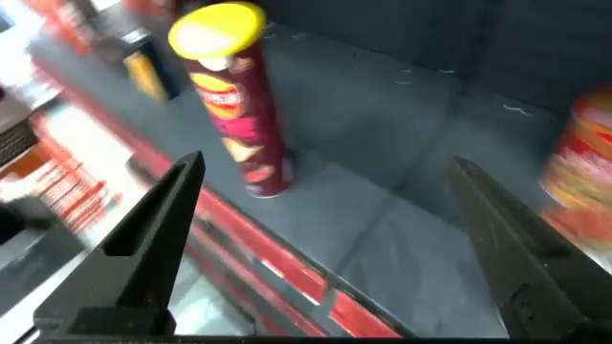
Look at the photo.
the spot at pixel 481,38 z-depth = 0.389 m.
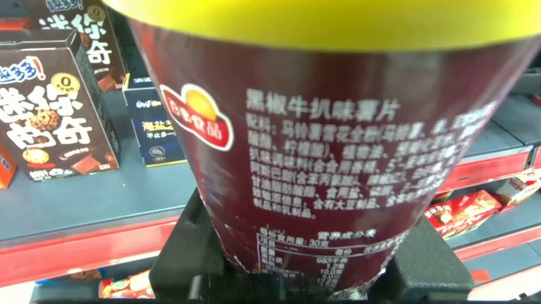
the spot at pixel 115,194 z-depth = 0.299 m.
